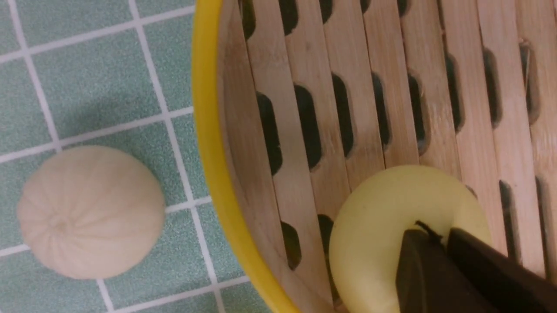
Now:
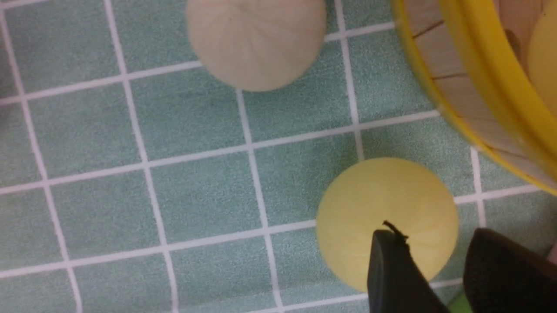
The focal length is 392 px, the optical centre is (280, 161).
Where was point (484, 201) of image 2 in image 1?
out of view
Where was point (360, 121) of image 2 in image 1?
[218, 281]
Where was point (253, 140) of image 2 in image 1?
[115, 307]
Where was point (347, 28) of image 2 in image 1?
[194, 198]
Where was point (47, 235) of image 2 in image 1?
out of view
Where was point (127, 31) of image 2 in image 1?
out of view
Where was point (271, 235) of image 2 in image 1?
out of view
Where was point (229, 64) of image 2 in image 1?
[59, 270]
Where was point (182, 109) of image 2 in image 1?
[40, 285]
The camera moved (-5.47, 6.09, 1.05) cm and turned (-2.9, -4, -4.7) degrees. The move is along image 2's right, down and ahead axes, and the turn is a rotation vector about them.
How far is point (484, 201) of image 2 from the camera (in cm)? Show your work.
Match in image 1: out of view, so can't triangulate
Depth by eye ≈ 17.5 cm
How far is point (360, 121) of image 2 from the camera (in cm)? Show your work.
Match in image 1: (218, 281)
Lens distortion: small
Without the rotation = (218, 281) rotated by (2.9, 4, 4.7) degrees = (238, 254)
Parallax in y = 254 - 121 = 133 px
Pixels from centre = 254 - 161 = 93 px
Depth = (focal length * move down - pixels from centre * move ahead) / parallax = (392 * 6.09 - 93 * 1.05) / 133 = (2387.28 - 97.65) / 133 = 2289.63 / 133 = 17.2 cm
